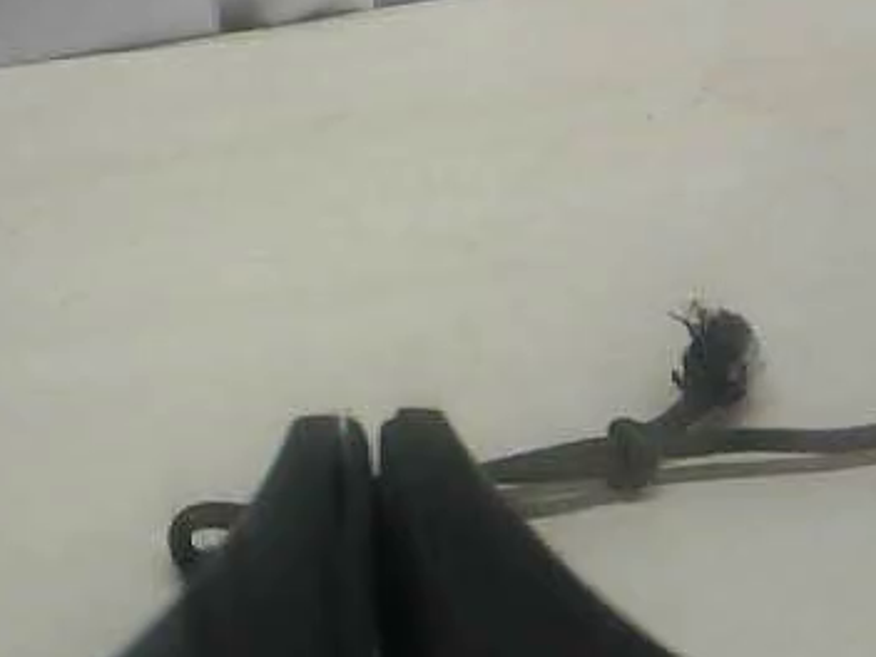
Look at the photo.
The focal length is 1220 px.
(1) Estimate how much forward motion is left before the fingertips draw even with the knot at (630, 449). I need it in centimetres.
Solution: ~22.1 centimetres
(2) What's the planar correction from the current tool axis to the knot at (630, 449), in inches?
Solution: Right by 3.1 inches; down by 4.7 inches
